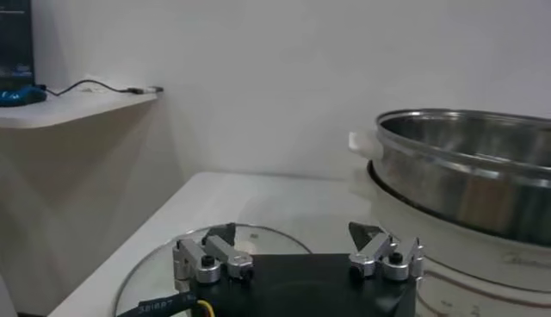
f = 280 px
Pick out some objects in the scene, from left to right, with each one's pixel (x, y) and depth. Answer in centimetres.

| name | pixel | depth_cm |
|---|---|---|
| blue game controller | [27, 95] | 52.3 |
| white wall shelf | [74, 106] | 53.4 |
| white electric cooker | [467, 272] | 28.8 |
| stainless steel steamer pot | [485, 172] | 25.2 |

